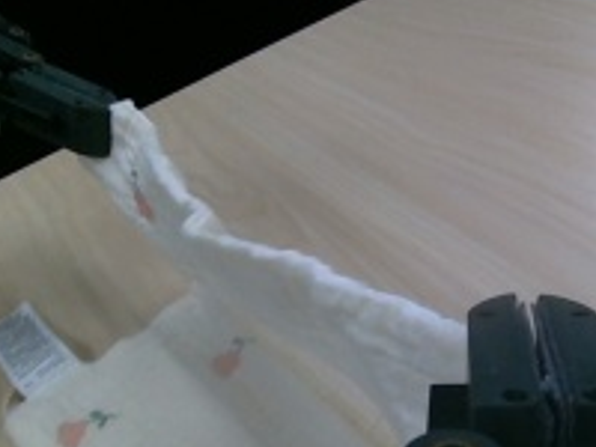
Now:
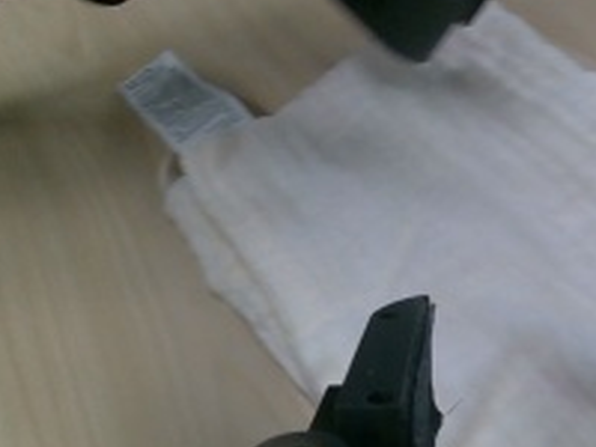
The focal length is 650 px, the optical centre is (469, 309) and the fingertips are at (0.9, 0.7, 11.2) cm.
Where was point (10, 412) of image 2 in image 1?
out of view
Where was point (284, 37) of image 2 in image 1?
[110, 291]
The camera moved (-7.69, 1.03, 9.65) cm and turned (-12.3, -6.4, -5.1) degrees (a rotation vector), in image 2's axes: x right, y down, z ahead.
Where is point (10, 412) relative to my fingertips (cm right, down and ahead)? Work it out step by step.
In image 1: out of view, so can't triangulate
Depth ≈ 19.8 cm
Right of the camera = (x - centre x) · depth / focal length = (10 - 469) · 19.8 / 650 = -14.0 cm
Down from the camera = (y - centre y) · depth / focal length = (412 - 309) · 19.8 / 650 = 3.1 cm
Offset = (right, down, depth) - fingertips = (-14.0, 3.1, 19.8) - (0.9, 0.7, 11.2) = (-14.9, 2.4, 8.6) cm
Between the fingers? no
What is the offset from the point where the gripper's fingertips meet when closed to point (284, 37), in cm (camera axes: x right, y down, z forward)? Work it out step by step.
In image 1: (110, 291)
Lens distortion: small
Without the rotation = (110, 291) rotated by (12.3, 6.4, 5.1) degrees = (199, 125)
Disparity in y = 125 - 37 = 88 px
Pixels from centre = 125 - 309 = -184 px
Depth = (focal length · move down - pixels from centre · move ahead) / disparity = (650 · 1.03 - (-184) · 9.65) / 88 = (669.5 - (-1775.6)) / 88 = 2445.1 / 88 = 27.8 cm
Right of the camera = (x - centre x) · depth / focal length = (284 - 469) · 27.8 / 650 = -7.9 cm
Down from the camera = (y - centre y) · depth / focal length = (37 - 309) · 27.8 / 650 = -11.6 cm
Offset = (right, down, depth) - fingertips = (-7.9, -11.6, 27.8) - (0.9, 0.7, 11.2) = (-8.8, -12.3, 16.6) cm
Between the fingers? no
